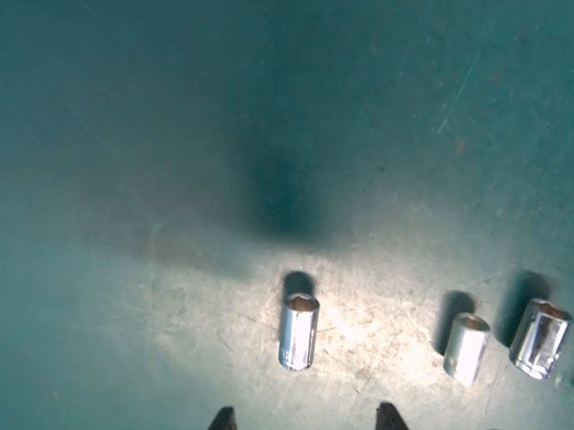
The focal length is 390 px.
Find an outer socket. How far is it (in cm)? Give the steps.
Pixel: (538, 339)
Edges: (525, 373), (553, 304)
Size in the image = √((553 − 525)² + (373 − 304)²) = 74 px
True size ≈ 2.3 cm
Distance from the camera = focal length × true size ÷ size in the image = 390 × 2.3 ÷ 74 = 12.1 cm
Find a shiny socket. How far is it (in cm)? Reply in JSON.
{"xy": [299, 315], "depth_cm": 11.8}
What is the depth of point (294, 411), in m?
0.139
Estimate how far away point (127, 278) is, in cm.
12.3
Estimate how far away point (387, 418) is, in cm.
8.5
